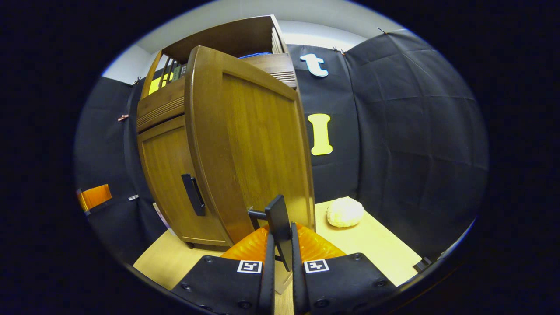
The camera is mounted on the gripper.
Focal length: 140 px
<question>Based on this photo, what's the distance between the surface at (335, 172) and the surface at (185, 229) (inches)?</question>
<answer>The distance separating the surface at (335, 172) and the surface at (185, 229) is roughly 41.8 inches.</answer>
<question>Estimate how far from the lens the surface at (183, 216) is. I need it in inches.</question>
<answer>The surface at (183, 216) has a depth from the camera of 14.6 inches.</answer>
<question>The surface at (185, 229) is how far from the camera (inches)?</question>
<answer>The surface at (185, 229) appears at a camera distance of 15.4 inches.</answer>
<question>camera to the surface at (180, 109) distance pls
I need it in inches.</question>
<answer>In camera coordinates, the surface at (180, 109) has a depth of 11.6 inches.</answer>
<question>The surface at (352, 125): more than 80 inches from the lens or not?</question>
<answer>No.</answer>
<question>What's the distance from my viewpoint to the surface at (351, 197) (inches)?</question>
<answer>The surface at (351, 197) lies at roughly 45.0 inches from the camera.</answer>
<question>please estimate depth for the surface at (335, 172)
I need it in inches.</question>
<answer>The range from the camera to the surface at (335, 172) is 41.4 inches.</answer>
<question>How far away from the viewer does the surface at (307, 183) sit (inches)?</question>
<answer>The camera is separated from the surface at (307, 183) by 14.3 inches.</answer>
